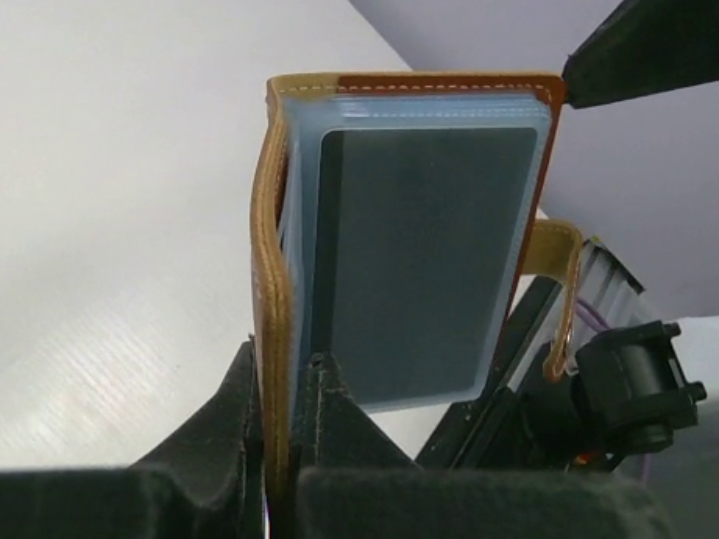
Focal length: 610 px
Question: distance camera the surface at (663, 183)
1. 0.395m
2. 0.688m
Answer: 2

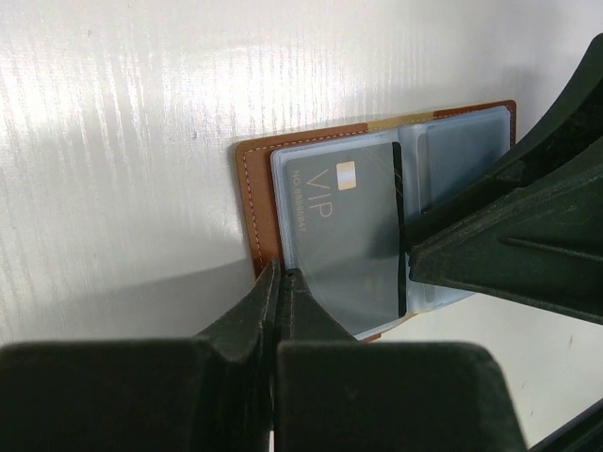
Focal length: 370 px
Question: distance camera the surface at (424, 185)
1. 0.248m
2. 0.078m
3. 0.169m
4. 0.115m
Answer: 3

